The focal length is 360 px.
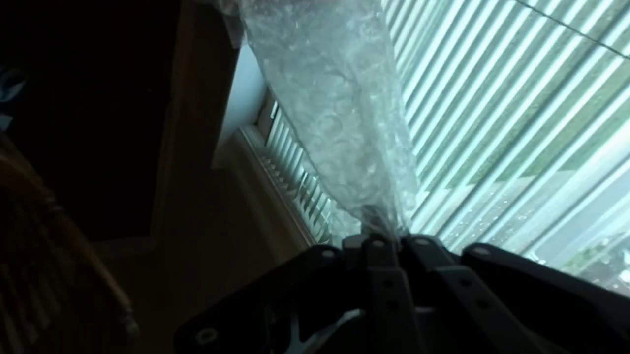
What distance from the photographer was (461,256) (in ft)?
0.41

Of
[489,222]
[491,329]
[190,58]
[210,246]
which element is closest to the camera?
[491,329]

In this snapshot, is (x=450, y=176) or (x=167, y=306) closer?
(x=450, y=176)

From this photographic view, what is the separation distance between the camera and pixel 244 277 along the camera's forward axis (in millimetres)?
1083

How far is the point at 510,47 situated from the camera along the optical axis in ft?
1.45

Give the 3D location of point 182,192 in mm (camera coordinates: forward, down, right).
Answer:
(1338, 47, -498)

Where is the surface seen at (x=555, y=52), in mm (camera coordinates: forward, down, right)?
(414, -146, 274)

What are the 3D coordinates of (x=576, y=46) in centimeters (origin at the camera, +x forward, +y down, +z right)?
(39.7, -14.7, 28.5)

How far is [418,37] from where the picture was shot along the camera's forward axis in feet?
1.74

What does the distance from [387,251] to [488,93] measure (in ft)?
1.42

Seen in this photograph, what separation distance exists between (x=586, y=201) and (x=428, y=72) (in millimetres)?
265

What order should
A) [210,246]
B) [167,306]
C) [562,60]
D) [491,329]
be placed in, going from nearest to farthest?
[491,329] < [562,60] < [210,246] < [167,306]

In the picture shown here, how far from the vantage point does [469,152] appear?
1.698 feet

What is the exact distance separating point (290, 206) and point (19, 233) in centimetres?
50.3

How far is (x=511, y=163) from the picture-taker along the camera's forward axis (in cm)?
48.6

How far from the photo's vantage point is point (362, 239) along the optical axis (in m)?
0.14

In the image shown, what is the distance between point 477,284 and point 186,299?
158.9 cm

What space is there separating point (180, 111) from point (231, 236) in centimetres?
47.5

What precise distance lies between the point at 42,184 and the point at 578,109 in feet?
2.46

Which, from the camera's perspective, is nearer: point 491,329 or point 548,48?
point 491,329

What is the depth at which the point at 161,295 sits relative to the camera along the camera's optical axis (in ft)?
5.24

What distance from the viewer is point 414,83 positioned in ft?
1.83

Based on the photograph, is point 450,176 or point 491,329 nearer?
point 491,329
